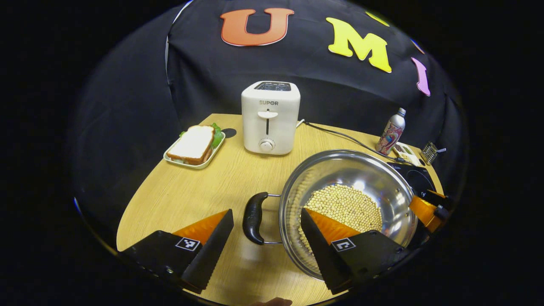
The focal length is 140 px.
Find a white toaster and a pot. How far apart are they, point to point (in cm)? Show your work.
White toaster: pixel (270, 98), depth ≈ 22.9 cm
Pot: pixel (346, 167), depth ≈ 23.7 cm
Difference across the image ≈ 20.8 cm
Depth difference = 23.7 - 22.9 = 0.8 cm
Straight-line distance = √(difference across the image² + depth difference²) = √(20.8² + 0.8²) = 20.8 cm
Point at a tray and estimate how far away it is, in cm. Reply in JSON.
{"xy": [168, 160], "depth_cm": 25.9}
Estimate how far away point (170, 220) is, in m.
0.170
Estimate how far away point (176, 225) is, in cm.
16.5
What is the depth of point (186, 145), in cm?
27.5
